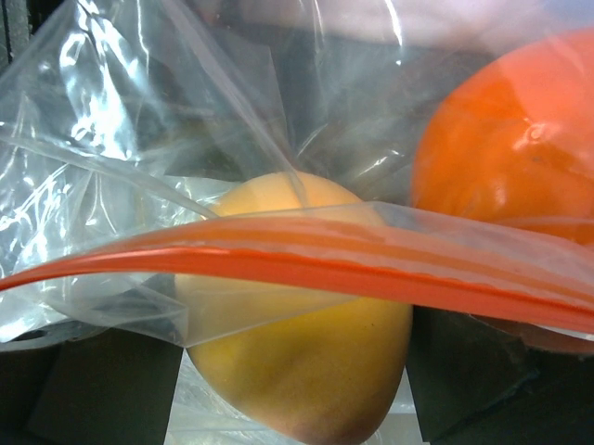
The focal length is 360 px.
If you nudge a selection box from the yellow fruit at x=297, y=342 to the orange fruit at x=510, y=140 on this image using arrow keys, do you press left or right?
Right.
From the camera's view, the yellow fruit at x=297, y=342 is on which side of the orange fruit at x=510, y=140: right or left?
Left.
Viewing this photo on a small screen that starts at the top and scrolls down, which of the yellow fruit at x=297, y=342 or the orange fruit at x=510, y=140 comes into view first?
The orange fruit.
